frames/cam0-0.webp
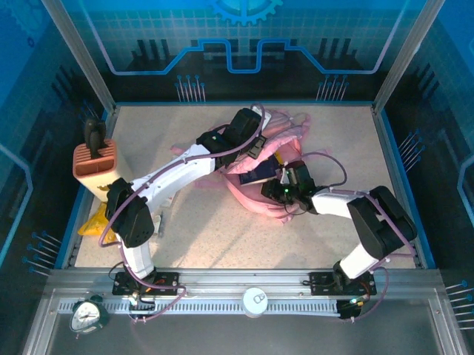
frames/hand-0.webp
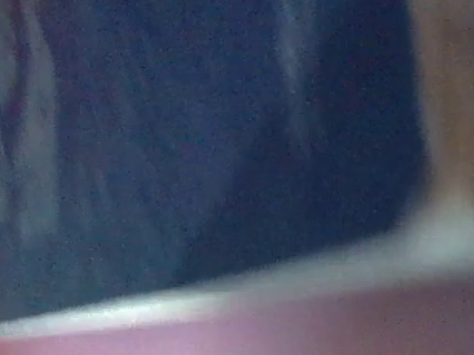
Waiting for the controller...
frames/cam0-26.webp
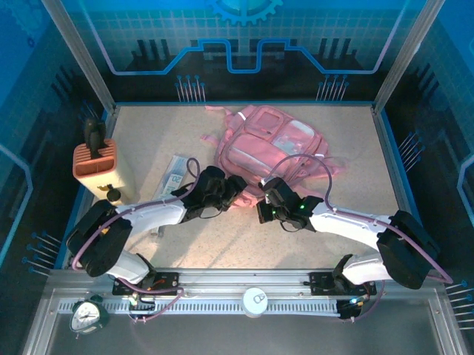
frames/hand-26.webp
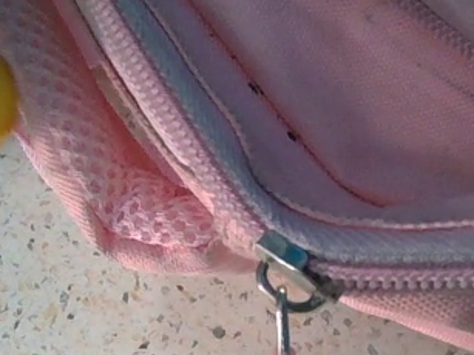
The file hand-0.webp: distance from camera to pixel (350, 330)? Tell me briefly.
I'd say 9.0 cm.
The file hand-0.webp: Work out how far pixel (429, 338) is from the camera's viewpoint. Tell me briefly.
7.9 cm.
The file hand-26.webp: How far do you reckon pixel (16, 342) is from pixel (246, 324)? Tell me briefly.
Estimated: 7.4 cm.
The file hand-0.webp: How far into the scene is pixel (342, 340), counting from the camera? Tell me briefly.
It's about 9.1 cm away.
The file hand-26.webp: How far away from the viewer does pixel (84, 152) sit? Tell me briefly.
Somewhere near 11.9 cm.
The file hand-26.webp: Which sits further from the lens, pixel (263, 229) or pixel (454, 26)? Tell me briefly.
Pixel (454, 26) lies farther out.
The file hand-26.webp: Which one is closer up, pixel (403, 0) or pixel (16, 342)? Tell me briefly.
Pixel (403, 0) is closer.
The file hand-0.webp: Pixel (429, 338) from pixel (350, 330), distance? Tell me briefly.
Roughly 1.4 cm in a straight line.
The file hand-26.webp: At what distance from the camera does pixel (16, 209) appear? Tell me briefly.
The camera is 19.7 cm from pixel (16, 209).
